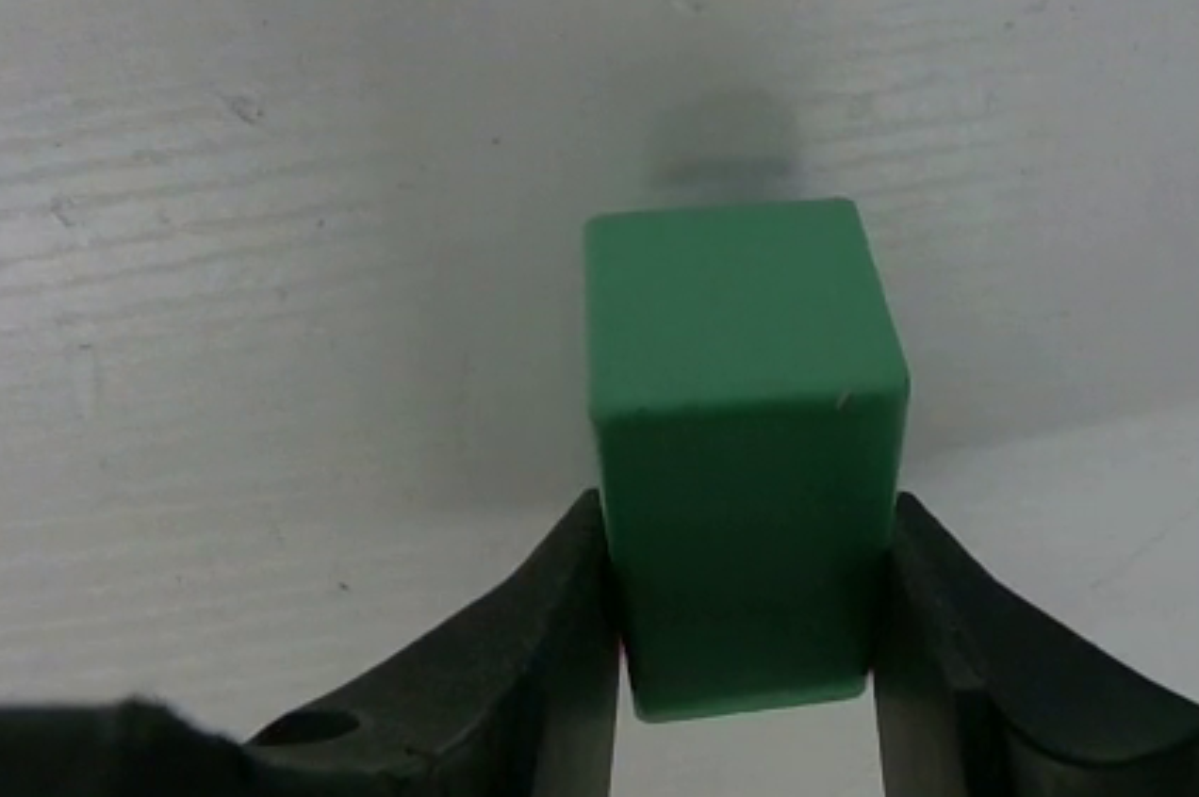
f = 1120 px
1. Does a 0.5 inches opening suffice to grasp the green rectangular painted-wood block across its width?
no
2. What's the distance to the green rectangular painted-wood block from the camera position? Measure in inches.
4.3 inches
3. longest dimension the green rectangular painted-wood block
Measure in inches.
2.4 inches
